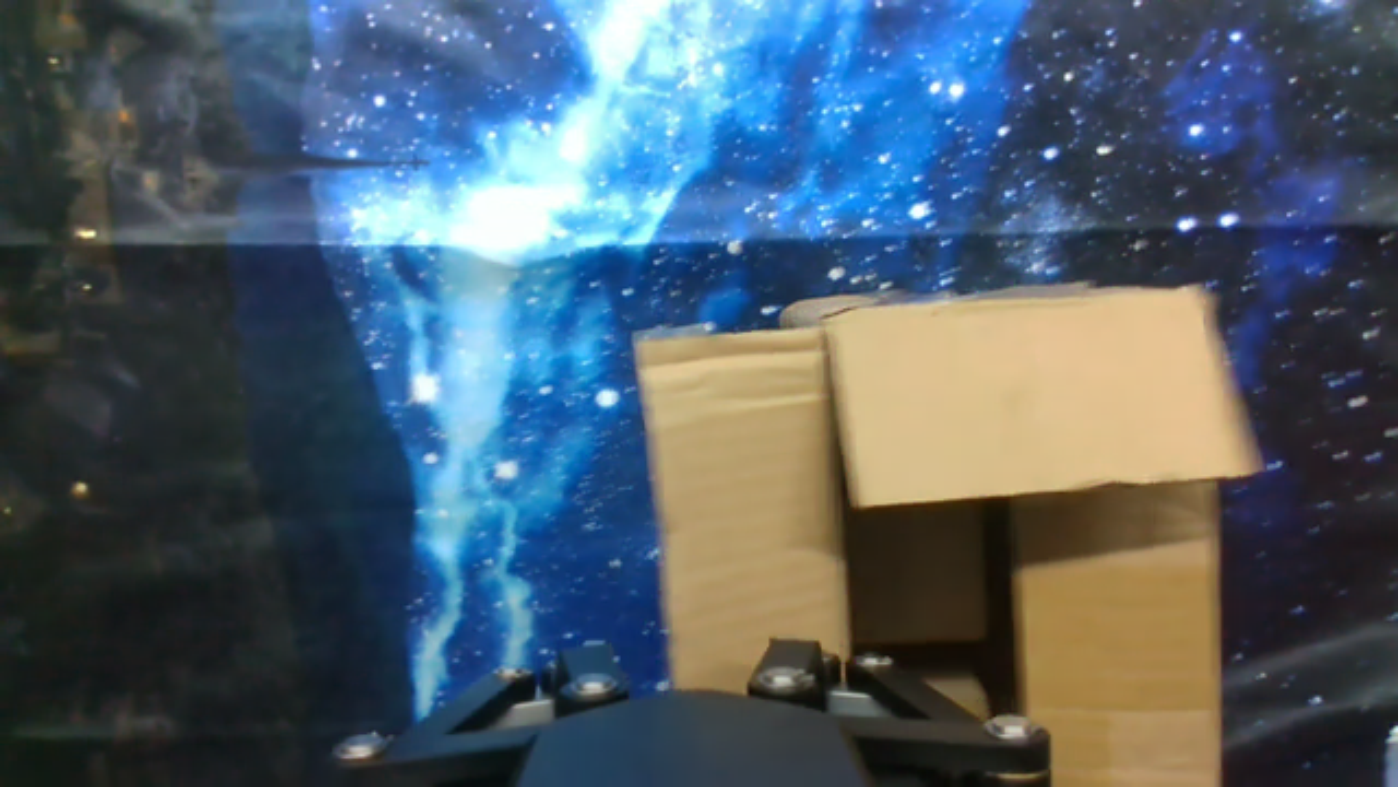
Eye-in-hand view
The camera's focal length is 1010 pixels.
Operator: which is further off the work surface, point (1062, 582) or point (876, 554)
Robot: Point (1062, 582).
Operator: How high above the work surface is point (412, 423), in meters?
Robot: About 0.000 m.
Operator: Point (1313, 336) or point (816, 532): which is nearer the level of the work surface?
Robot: Point (1313, 336).
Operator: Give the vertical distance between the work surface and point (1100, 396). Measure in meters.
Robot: About 0.152 m.
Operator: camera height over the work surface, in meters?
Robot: About 0.422 m.
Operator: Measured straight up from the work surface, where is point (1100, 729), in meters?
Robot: About 0.133 m.
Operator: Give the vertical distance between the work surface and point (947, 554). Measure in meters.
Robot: About 0.066 m.
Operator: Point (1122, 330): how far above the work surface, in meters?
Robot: About 0.144 m.
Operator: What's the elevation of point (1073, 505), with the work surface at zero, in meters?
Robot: About 0.133 m.
